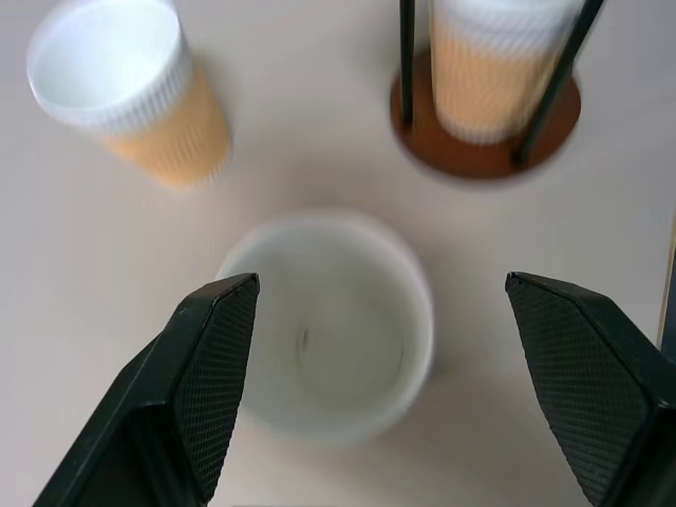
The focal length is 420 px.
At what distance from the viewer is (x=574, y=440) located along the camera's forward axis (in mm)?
75

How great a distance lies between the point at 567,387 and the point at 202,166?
0.679 ft

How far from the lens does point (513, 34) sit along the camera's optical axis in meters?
0.156

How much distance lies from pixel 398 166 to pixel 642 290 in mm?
139

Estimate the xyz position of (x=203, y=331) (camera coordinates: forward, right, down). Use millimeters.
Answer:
(71, -23, 13)

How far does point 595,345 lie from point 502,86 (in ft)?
0.489

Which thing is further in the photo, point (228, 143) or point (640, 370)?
point (228, 143)

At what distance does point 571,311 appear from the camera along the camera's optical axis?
76mm

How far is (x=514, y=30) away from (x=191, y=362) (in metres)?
0.162

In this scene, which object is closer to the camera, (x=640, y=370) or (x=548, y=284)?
(x=640, y=370)

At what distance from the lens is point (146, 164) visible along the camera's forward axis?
21.0cm

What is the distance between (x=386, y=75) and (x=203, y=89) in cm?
11.3

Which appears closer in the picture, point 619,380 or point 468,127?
point 619,380

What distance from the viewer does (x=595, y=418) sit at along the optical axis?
6.9 centimetres

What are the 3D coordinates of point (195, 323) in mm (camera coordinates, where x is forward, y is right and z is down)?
(72, -24, 12)

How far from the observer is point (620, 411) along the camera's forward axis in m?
0.063

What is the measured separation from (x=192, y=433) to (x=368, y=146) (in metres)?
0.208

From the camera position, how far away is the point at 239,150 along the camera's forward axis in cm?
26.0

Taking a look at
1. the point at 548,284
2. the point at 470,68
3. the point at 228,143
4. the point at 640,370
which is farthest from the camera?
the point at 228,143

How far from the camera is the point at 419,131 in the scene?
0.235 metres

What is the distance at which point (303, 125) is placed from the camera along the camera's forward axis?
258mm

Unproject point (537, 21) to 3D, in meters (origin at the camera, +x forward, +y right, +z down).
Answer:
(0.149, 0.072, -0.085)

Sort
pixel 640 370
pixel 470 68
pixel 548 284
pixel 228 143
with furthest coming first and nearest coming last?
pixel 228 143 → pixel 470 68 → pixel 548 284 → pixel 640 370
